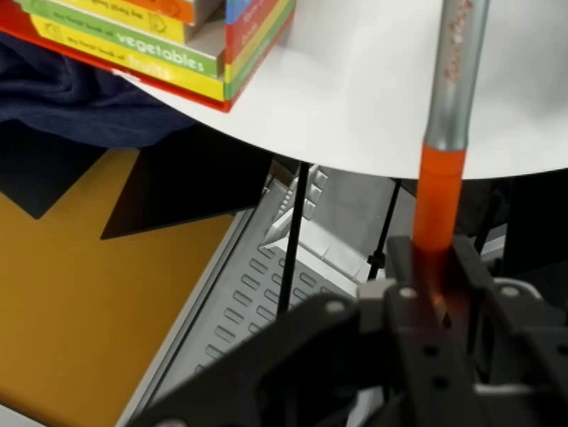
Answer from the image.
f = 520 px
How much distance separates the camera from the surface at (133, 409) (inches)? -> Close to 43.9 in.
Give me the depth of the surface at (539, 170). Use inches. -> Approximately 13.0 in.
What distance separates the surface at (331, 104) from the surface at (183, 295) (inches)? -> The distance is about 43.7 in.
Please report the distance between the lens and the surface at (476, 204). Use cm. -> It's 129.0 cm away.
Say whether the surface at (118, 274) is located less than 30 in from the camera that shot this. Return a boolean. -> false
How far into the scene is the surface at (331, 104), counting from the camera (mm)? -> Depth: 357 mm.
